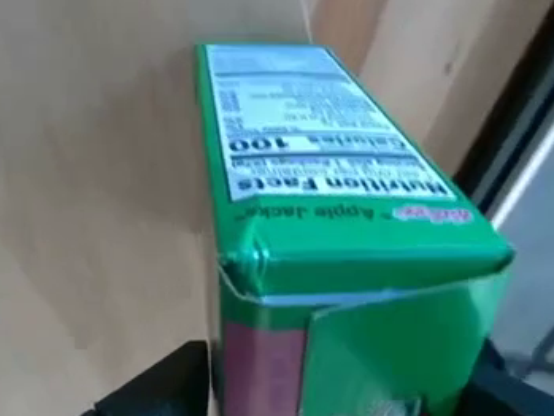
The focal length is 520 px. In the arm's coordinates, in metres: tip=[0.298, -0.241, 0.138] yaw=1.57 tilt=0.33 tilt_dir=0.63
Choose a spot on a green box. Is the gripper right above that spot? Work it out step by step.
Green box: pixel (337, 296)
Spot straight below the gripper: (325, 369)
Gap right in the picture ≈ -0.007 m, ignoring height (the point only appears right of the landing spot because of the viewpoint)
Gap up in the picture ≈ 0.037 m
Picture right, in the arm's axes = (cos(yaw), sin(yaw)) = (cos(1.57), sin(1.57)) = (0.001, 1.000)
Picture up, in the arm's axes = (-sin(yaw), cos(yaw)) = (-1.000, 0.001)
Move = gap right × picture right + gap up × picture up = -0.007 × (0.001, 1.000) + 0.037 × (-1.000, 0.001) = (-0.037, -0.007) m
New position = tip + move = (0.298, -0.241) + (-0.037, -0.007) = (0.261, -0.248) m
Distance to move = √((-0.037)² + (-0.007)²) = 0.038 m
Lined up (within 0.02 m)? 0.038 ≥ 0.02, so no
